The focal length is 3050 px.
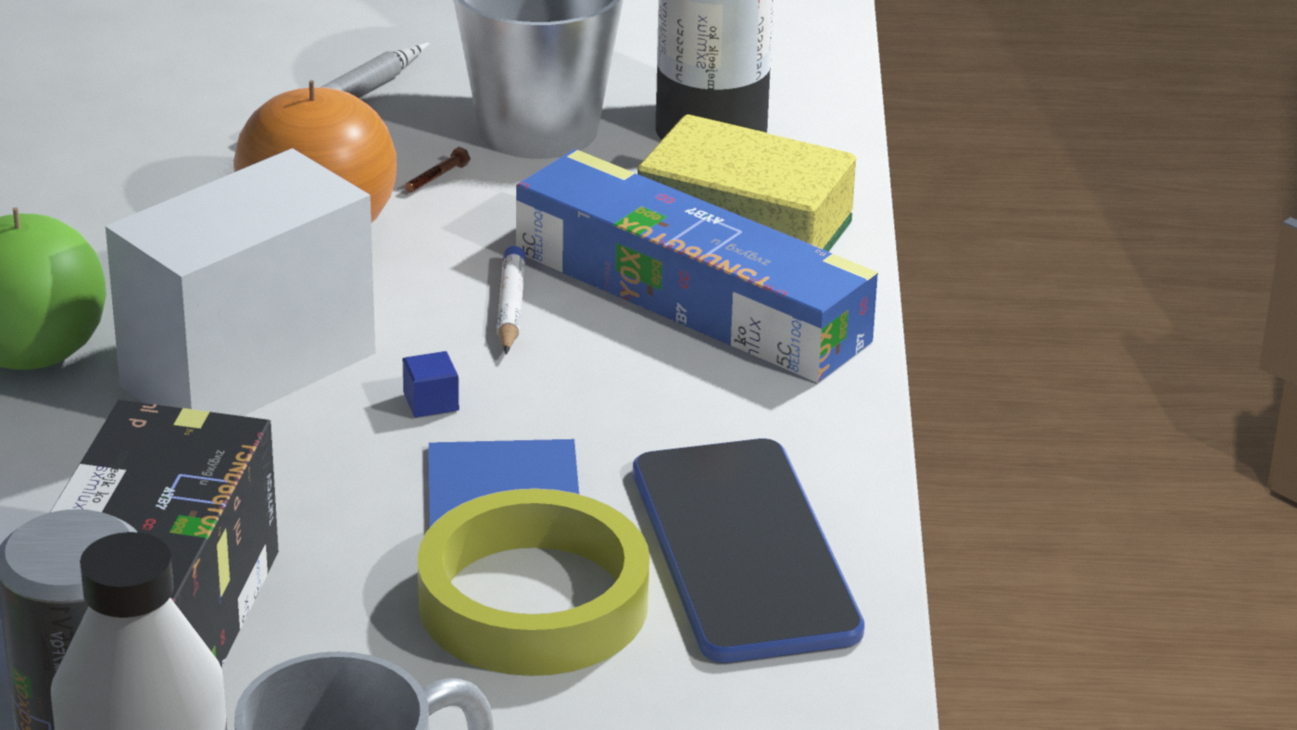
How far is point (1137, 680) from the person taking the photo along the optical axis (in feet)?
8.085

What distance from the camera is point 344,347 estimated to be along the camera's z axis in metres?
1.422

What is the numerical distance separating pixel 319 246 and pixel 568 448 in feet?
0.478

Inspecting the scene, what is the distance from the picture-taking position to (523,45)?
5.072 ft

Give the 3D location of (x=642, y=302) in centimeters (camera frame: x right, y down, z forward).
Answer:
(-0.3, -3.0, 147.5)

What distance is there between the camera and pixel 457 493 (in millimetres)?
1342

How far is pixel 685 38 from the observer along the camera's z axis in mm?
1568

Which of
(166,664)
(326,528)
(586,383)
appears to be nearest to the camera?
(166,664)

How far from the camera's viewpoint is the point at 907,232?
304.1 cm

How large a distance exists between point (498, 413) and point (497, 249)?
14.4cm

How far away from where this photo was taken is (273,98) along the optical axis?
1.502 m

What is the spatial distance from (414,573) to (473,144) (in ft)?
1.213

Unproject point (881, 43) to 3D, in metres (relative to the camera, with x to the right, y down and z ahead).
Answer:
(0.258, -0.357, 3.377)

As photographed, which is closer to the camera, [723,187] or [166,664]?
[166,664]

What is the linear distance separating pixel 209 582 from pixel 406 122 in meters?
0.469

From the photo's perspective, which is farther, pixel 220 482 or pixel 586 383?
pixel 586 383

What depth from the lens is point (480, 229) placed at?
1535 mm

